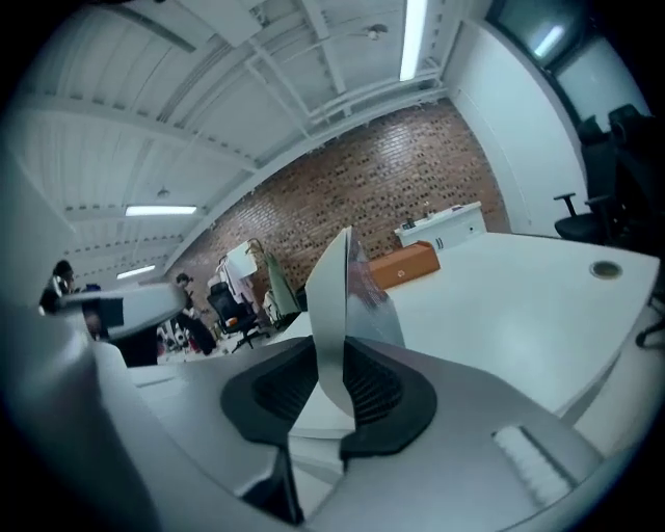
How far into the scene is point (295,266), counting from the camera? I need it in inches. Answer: 99.6 inches
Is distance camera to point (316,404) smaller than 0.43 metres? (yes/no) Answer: yes
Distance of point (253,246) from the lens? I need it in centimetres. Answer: 217.5 centimetres
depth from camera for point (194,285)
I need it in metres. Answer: 3.390 metres
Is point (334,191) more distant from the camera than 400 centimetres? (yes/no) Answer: no
